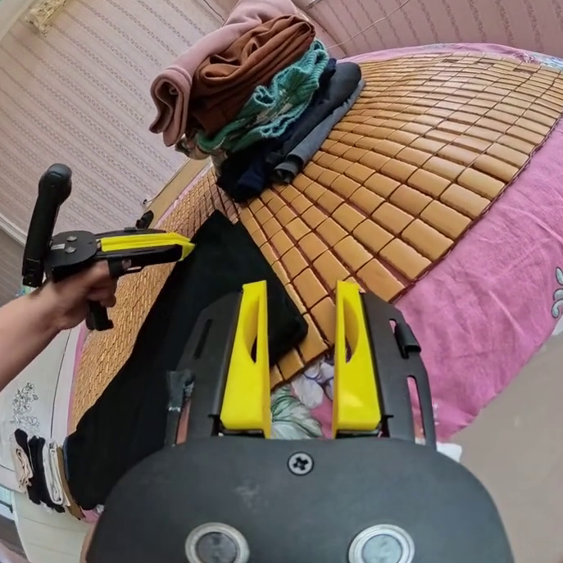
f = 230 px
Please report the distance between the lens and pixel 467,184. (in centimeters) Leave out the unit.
14.0

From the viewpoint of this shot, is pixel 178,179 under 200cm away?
yes

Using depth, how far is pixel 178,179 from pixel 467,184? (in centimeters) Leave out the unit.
145.3

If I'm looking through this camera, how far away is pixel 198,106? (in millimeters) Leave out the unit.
266

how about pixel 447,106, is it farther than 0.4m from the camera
no

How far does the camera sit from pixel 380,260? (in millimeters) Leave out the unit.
170

